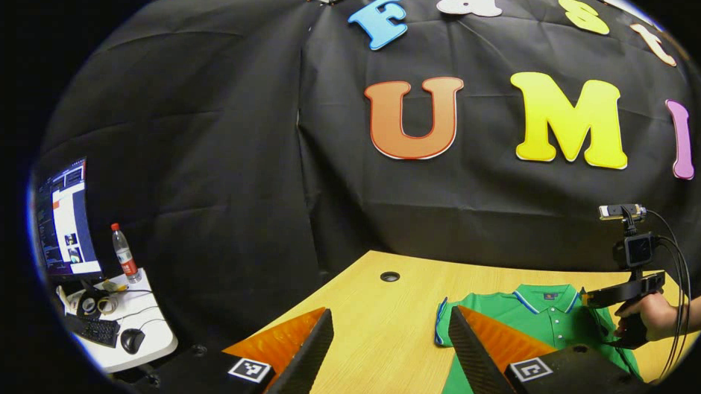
Looking at this photo, what's the depth of point x=239, y=164?
Answer:
65 centimetres
How far is point x=239, y=164 to point x=308, y=137?
Answer:
26 centimetres
How far does the camera sit from point x=336, y=294?
Answer:
53 centimetres
Under 180 centimetres from the camera, point x=297, y=248?
Answer:
yes
Which one's nearer, point x=574, y=328 or point x=262, y=111?
Answer:
point x=574, y=328
Verify: point x=308, y=137 has smaller depth from the camera than point x=503, y=203.
Answer:
no
